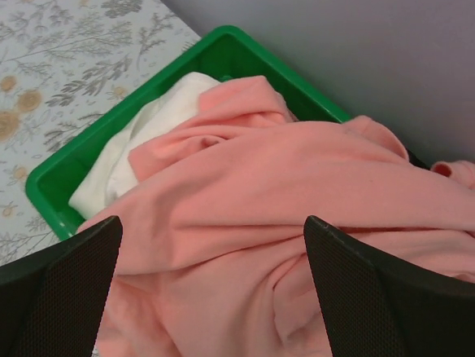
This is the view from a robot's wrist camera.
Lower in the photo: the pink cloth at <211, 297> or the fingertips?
the pink cloth at <211, 297>

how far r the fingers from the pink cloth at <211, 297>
6.8 centimeters

